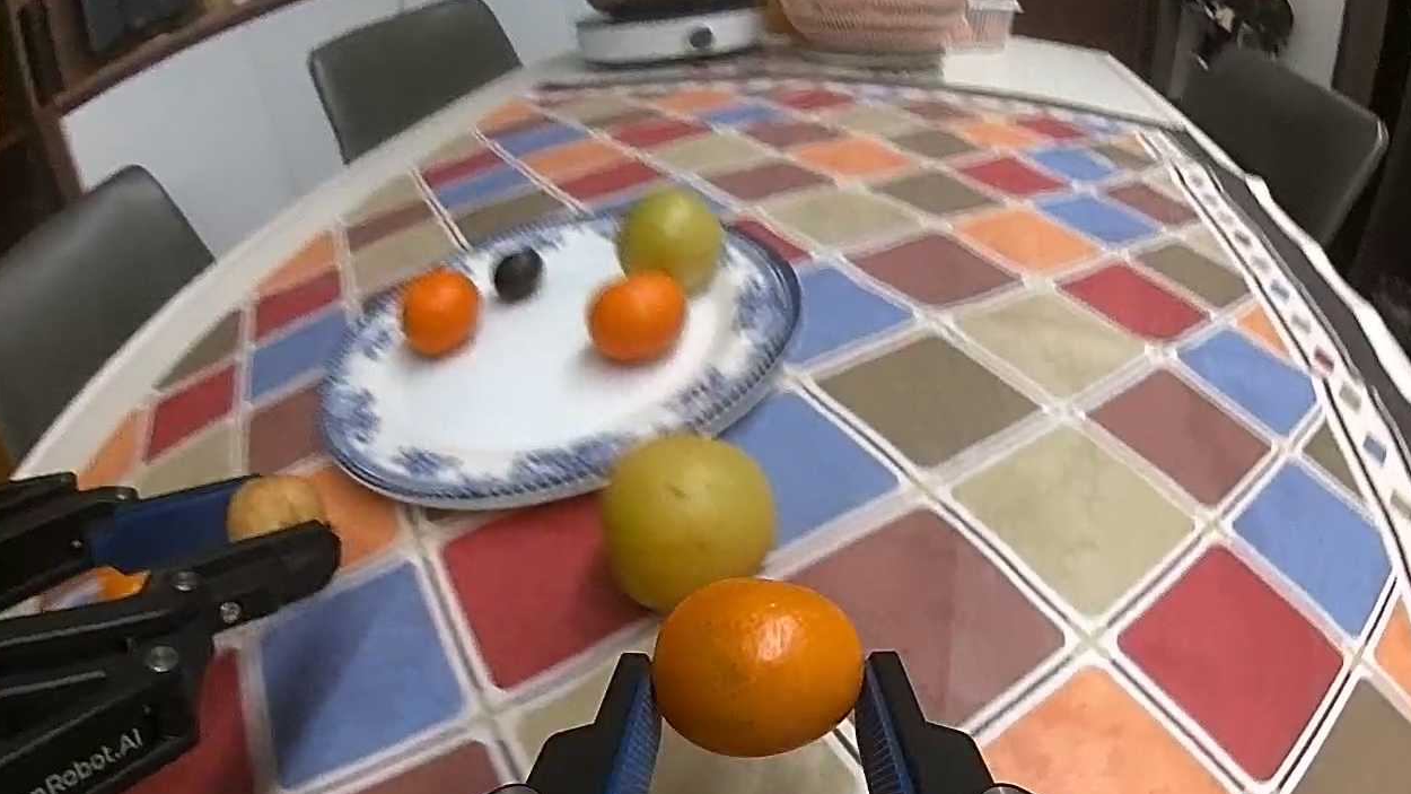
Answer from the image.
The width of the orange near (x=756, y=663) is 1.4 inches.
Looking at the blue-and-white plate and the dark small fruit near (x=518, y=276), the camera sits closer to the blue-and-white plate.
The vector from the blue-and-white plate near (x=524, y=413) to the dark small fruit near (x=518, y=276) has a length of 3.7 inches.
